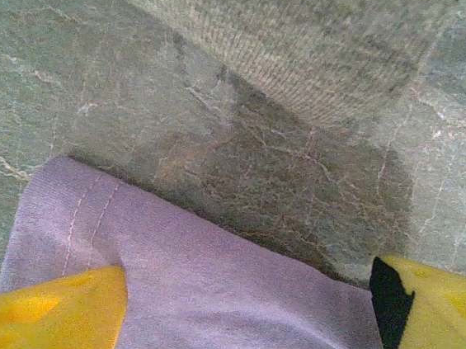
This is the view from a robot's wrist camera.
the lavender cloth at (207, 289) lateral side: Left
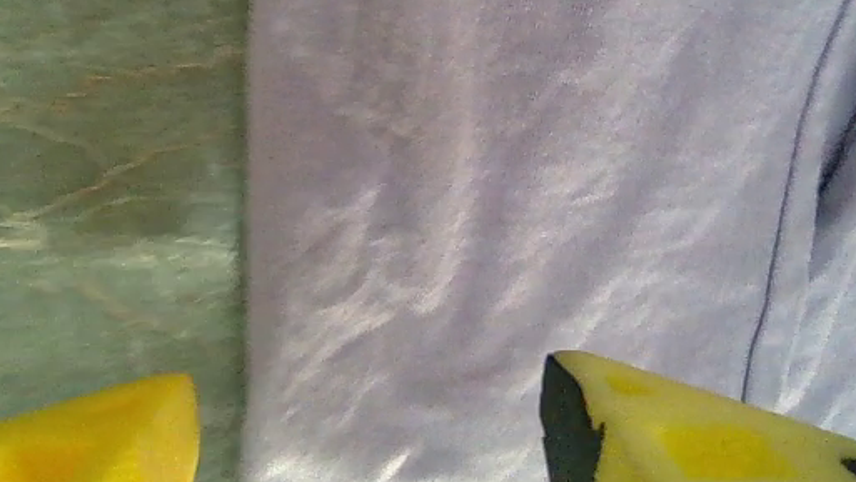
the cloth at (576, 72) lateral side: Right
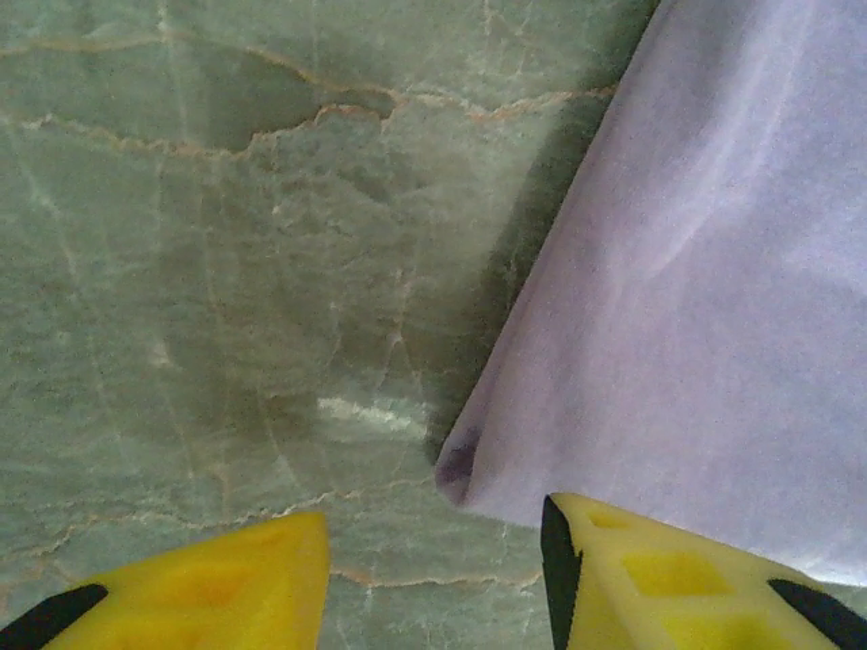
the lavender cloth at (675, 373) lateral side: Right
